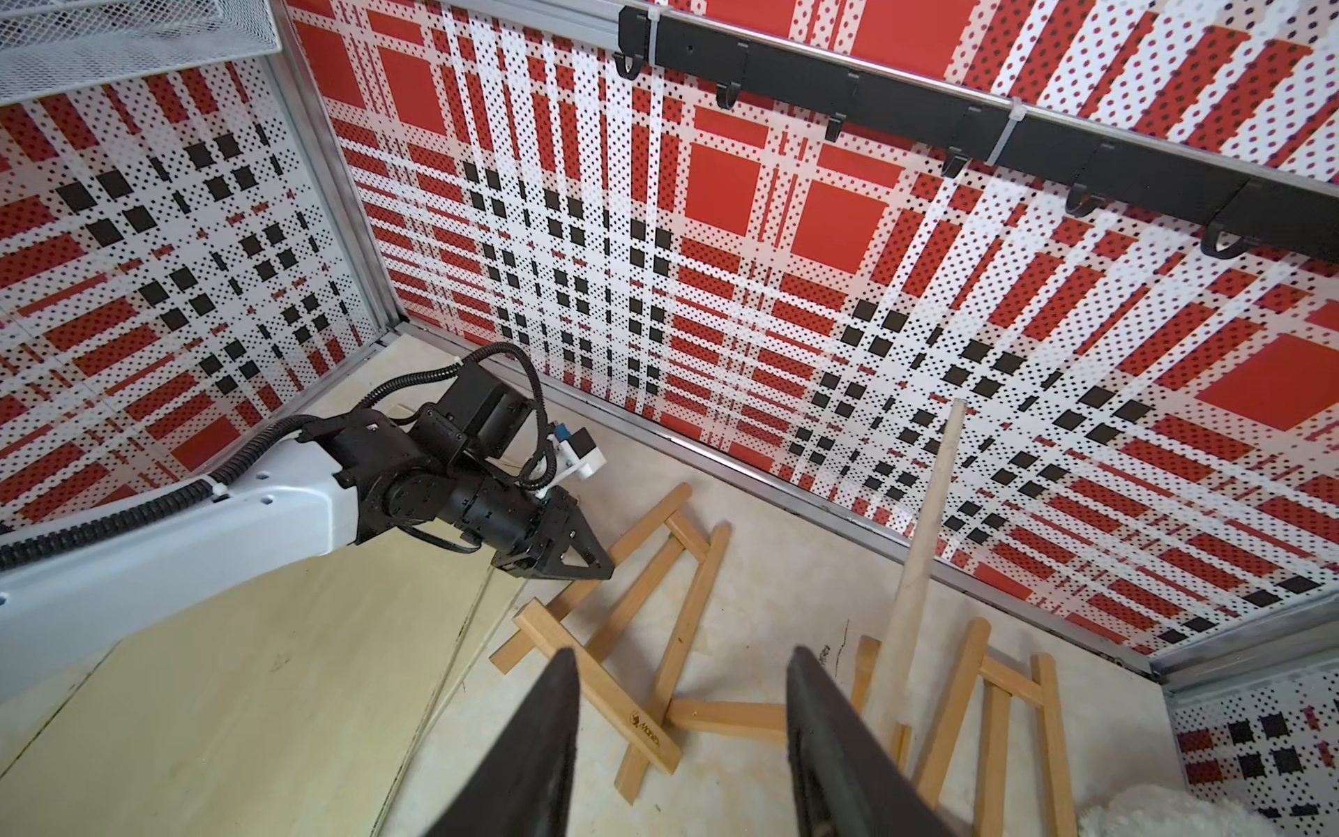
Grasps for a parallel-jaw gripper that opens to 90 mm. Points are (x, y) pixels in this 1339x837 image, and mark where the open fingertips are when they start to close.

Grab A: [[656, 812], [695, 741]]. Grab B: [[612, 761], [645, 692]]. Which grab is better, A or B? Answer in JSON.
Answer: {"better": "B", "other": "slips"}

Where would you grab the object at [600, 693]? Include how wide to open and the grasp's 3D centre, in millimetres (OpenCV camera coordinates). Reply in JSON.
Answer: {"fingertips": [[612, 749], [643, 702]], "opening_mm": 46, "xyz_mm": [-43, 276, 443]}

